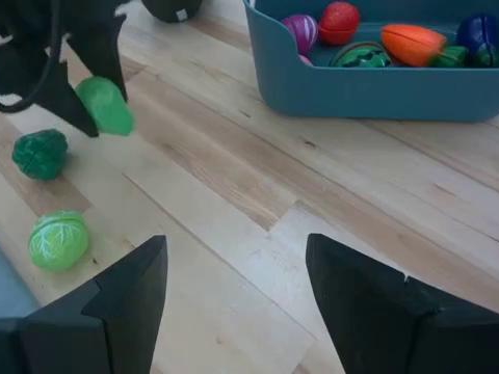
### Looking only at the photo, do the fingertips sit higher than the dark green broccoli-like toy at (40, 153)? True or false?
false

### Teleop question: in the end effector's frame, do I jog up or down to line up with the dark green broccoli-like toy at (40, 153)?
down

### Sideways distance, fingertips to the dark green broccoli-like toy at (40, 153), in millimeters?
left 173 mm

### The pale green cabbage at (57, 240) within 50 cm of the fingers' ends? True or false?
true

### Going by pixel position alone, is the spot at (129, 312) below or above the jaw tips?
below

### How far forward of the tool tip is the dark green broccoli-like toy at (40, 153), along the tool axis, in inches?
approximately 8.8 in

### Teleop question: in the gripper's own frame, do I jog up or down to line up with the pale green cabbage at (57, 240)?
down

